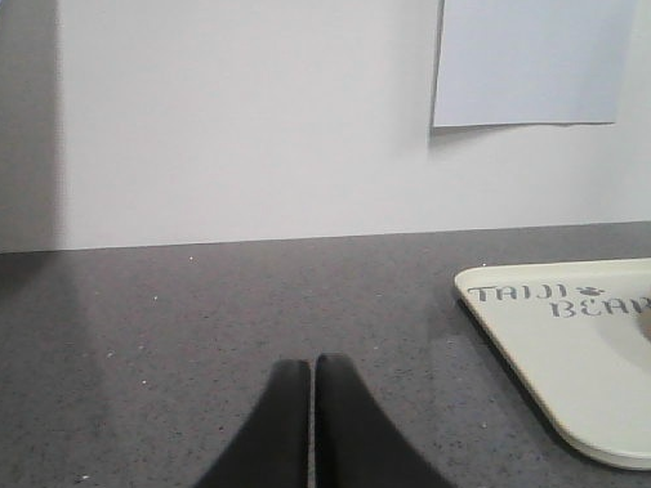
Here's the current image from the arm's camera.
**How far from the camera would you say the spot at pixel 39,245 is?**
67.7 cm

**Which has the lower depth value, the spot at pixel 355,431 or the spot at pixel 288,110?**
The spot at pixel 355,431

**Guess how far the spot at pixel 187,205 is from the lens.**
68.6 cm

**Would you say the spot at pixel 368,383 sits under 80 cm away from the camera? (Y/N)**
Y

**What's the z-distance of the spot at pixel 215,101 from the camera?**
65.5 cm

